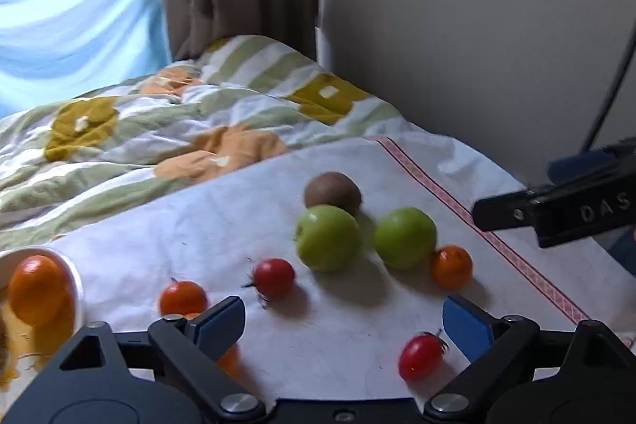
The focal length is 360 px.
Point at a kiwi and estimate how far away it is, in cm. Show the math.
Pixel: (335, 189)
Endpoints: (305, 187), (361, 195)
Size in pixels = √((361 - 305)² + (195 - 187)²) = 57 px
Actual size ≈ 5.3 cm
Depth = focal length · actual size / size in pixels = 360 · 5.3 / 57 = 33.5 cm
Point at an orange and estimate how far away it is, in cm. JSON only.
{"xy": [449, 264], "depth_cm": 28.0}
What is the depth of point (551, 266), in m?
0.315
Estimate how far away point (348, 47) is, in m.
1.248
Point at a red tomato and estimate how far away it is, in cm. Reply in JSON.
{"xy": [420, 359], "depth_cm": 22.3}
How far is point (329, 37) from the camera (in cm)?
132.3
